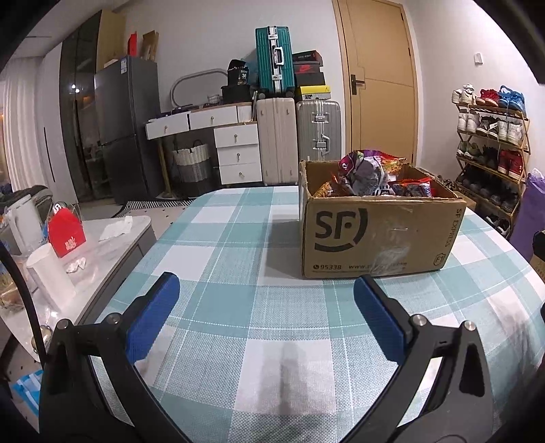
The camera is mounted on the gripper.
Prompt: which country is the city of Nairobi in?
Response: Kenya

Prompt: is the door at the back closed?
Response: Yes, it's shut

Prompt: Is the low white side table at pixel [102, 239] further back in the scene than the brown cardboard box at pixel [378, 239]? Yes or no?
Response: Yes

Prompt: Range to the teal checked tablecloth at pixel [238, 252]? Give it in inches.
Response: 11.9 in

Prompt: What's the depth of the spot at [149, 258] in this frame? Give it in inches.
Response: 11.7 in

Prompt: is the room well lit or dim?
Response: Well lit and bright

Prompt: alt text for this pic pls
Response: A robot gripper's view over a checked tablecloth with an open cardboard box full of shiny packets, in a room with stacked suitcases and a shoe rack.

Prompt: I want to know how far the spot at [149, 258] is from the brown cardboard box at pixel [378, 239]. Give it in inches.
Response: 12.8 in

